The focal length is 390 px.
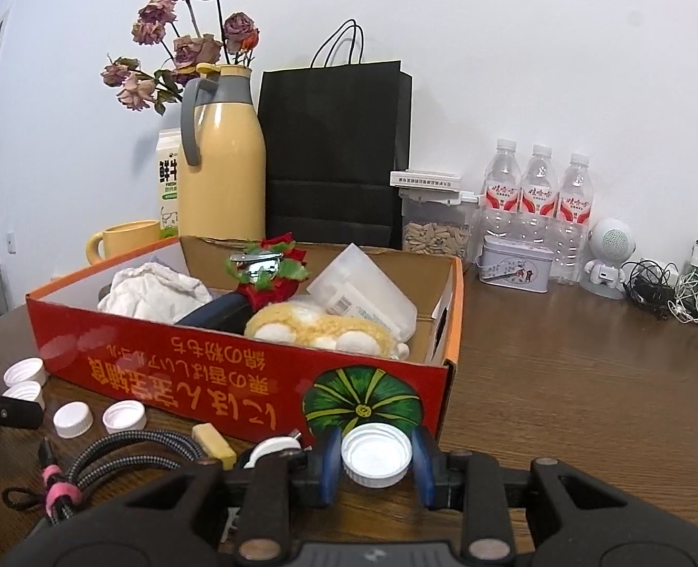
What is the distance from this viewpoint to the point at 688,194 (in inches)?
20.10

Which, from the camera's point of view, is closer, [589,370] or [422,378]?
[422,378]

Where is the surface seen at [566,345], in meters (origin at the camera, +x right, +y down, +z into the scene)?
(0.229, 0.060, 0.363)

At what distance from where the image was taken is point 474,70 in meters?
0.598

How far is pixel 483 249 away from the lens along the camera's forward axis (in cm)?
55.8

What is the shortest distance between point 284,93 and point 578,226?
0.539 metres

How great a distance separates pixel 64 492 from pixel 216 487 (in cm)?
12.6

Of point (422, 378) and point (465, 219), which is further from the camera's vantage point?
point (465, 219)

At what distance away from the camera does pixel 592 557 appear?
0.040m

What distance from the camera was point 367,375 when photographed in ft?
0.567

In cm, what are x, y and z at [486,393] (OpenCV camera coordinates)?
(10.3, 8.1, 27.3)

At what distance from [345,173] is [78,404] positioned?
501mm

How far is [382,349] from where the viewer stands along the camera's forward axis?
22.9cm

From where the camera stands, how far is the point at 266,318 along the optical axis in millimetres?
242

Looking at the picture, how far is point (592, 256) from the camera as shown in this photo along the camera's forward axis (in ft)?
1.915

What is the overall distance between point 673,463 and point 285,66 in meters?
0.844

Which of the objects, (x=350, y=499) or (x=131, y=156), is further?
(x=131, y=156)

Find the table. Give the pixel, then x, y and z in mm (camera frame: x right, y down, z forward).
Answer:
(611, 410), at (208, 94, 246)
